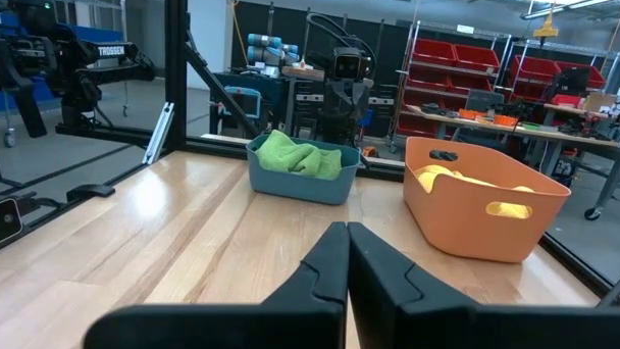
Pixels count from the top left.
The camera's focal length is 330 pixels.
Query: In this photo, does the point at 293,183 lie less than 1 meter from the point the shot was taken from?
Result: yes
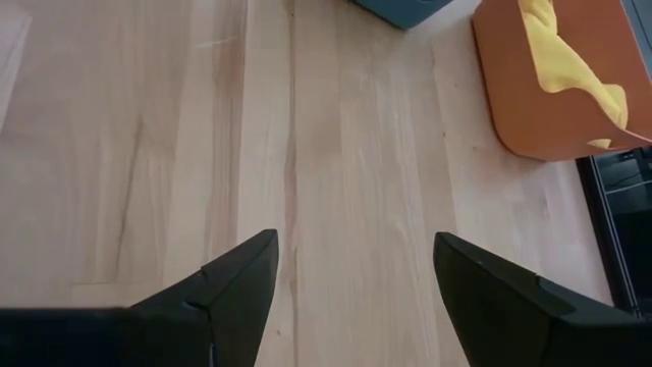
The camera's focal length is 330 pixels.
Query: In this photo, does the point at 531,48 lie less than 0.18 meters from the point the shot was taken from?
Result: no
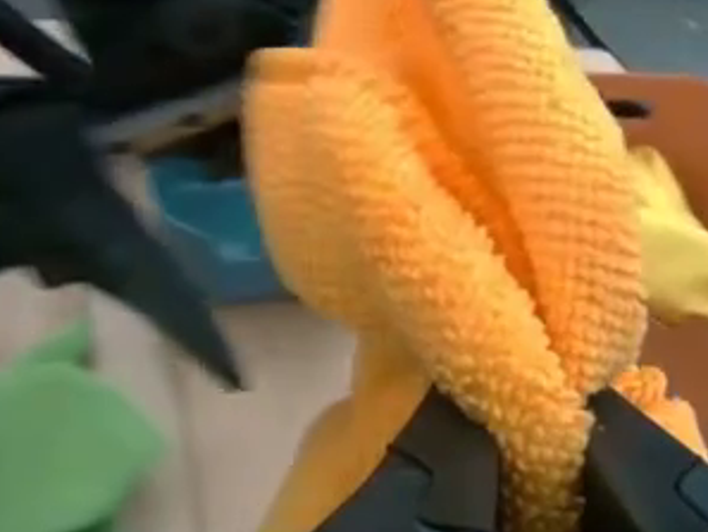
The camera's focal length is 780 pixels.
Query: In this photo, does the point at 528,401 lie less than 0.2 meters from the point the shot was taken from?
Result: yes
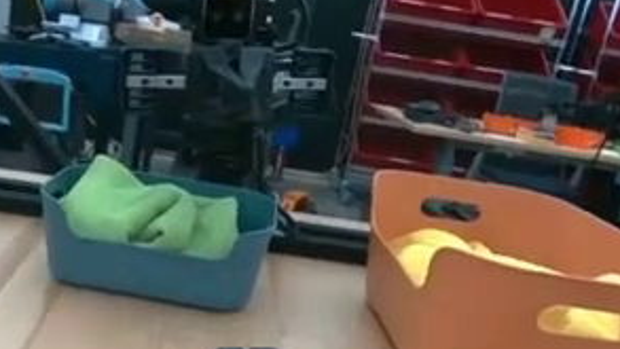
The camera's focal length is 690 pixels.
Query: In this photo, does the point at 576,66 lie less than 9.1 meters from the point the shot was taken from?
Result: yes
